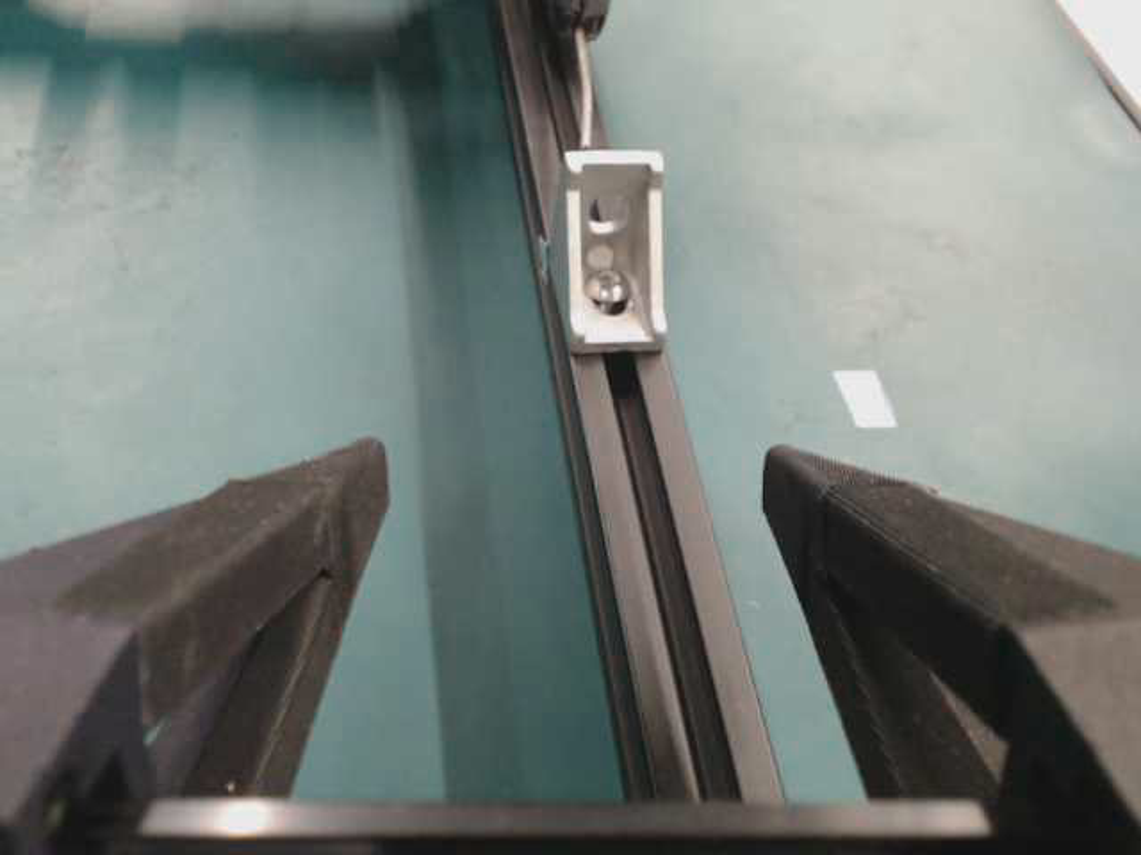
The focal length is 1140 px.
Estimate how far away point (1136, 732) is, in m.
0.085
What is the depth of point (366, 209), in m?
0.291
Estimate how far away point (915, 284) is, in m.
0.299
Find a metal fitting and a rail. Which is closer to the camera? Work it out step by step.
Metal fitting: pixel (615, 250), depth ≈ 22.5 cm
Rail: pixel (651, 537), depth ≈ 19.1 cm
Depths: 19.1 < 22.5
Answer: rail
